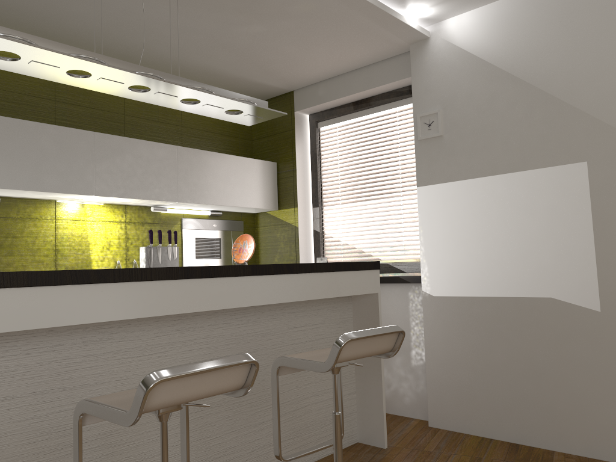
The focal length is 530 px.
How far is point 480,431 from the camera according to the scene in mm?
3385

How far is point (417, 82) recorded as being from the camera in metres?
3.76

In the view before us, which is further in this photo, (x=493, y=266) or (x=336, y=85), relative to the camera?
(x=336, y=85)

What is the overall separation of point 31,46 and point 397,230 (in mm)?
2882

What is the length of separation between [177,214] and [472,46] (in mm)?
2564

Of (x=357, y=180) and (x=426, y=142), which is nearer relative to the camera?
(x=426, y=142)

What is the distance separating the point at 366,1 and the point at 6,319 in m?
2.55

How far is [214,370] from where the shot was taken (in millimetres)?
1523

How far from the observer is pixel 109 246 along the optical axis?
3.93 meters

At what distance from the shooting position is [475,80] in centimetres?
347

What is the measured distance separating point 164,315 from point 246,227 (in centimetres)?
257

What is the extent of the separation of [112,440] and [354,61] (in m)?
3.09

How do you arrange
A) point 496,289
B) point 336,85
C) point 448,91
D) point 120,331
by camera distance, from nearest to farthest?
point 120,331 < point 496,289 < point 448,91 < point 336,85

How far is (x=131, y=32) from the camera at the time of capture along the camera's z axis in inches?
136

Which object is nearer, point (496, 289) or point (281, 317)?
point (281, 317)

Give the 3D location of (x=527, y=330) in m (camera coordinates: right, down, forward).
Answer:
(1.32, 0.60, 3.21)

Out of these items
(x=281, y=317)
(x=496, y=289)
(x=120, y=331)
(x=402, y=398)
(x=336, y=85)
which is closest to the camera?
(x=120, y=331)

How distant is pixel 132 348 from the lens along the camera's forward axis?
227 cm

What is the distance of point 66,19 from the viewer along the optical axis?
10.6 ft

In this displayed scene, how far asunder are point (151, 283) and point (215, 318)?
551 mm

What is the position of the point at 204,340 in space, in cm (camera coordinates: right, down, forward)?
(-50, 52, 255)

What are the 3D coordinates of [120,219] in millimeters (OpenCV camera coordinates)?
(-1412, -84, 4008)

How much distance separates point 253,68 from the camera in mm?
4143
